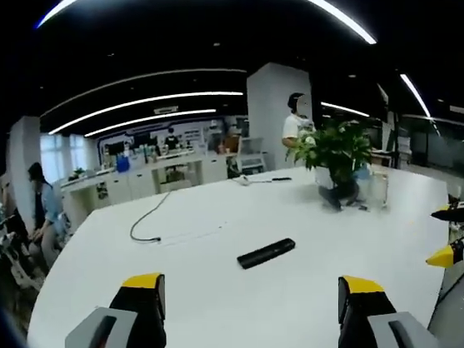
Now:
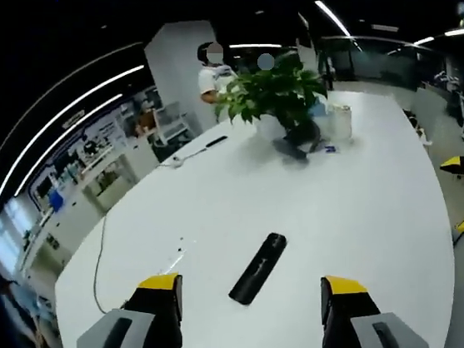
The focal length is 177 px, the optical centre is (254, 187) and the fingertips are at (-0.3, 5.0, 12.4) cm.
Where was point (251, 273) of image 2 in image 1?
[261, 253]
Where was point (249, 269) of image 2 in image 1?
[260, 250]
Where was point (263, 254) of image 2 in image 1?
[275, 247]
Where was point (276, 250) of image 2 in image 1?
[286, 248]
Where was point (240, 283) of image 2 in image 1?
[249, 255]
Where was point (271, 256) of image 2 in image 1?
[281, 250]
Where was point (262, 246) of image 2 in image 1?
[277, 242]
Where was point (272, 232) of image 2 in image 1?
[288, 238]
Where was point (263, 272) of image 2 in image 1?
[269, 256]
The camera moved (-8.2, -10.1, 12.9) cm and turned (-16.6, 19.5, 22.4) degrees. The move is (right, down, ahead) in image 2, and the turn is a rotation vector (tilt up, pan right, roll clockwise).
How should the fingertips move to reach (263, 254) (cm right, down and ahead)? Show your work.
In image 1: (275, 247)
Lens distortion: small
Corrected for the turn = (275, 247) rotated by (16.6, -19.5, -22.4) degrees = (226, 194)
Parallax in y = 194 - 254 = -60 px
Pixels from centre = 194 - 187 = 7 px
Depth = (focal length · move down - pixels from centre · move ahead) / parallax = (177 · (-10.1) - 7 · 12.9) / (-60) = (-1787.7 - 90.3) / (-60) = -1878 / (-60) = 31.3 cm
Right of the camera ≈ 1.7 cm
Down from the camera ≈ 12.4 cm
Offset = (right, down, depth) - fingertips = (1.7, 12.4, 31.3) - (-0.3, 5.0, 12.4) = (2.0, 7.4, 18.9) cm
Between the fingers? no
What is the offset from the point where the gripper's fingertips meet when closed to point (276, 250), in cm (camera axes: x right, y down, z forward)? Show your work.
In image 1: (286, 248)
Lens distortion: small
Corrected for the turn = (286, 248) rotated by (16.6, -19.5, -22.4) degrees = (236, 191)
Parallax in y = 191 - 250 = -59 px
Pixels from centre = 191 - 187 = 4 px
Depth = (focal length · move down - pixels from centre · move ahead) / parallax = (177 · (-10.1) - 4 · 12.9) / (-59) = (-1787.7 - 51.6) / (-59) = -1839.3 / (-59) = 31.2 cm
Right of the camera ≈ 4.2 cm
Down from the camera ≈ 11.6 cm
Offset = (right, down, depth) - fingertips = (4.2, 11.6, 31.2) - (-0.3, 5.0, 12.4) = (4.5, 6.6, 18.8) cm
Between the fingers? no
